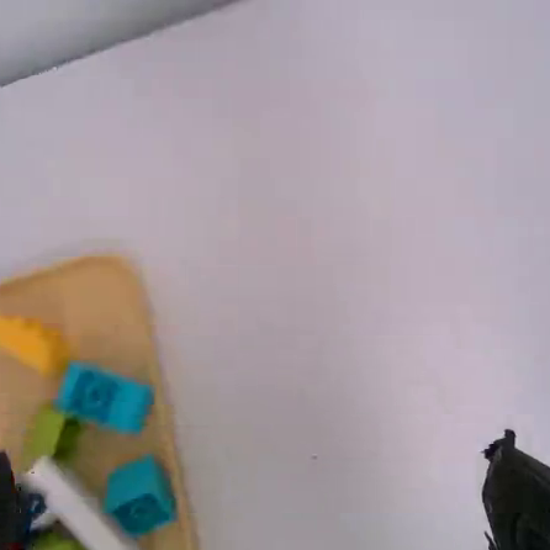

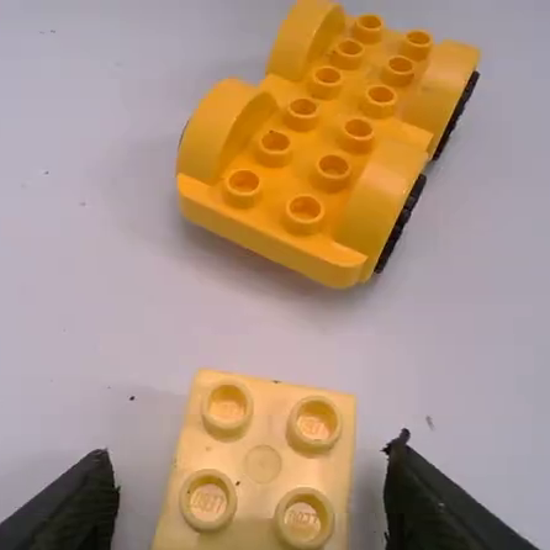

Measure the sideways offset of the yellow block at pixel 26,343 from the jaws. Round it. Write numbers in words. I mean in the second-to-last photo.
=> fifteen centimetres left
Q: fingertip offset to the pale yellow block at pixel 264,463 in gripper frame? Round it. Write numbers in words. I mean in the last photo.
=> zero centimetres right, then one centimetre up, then one centimetre back
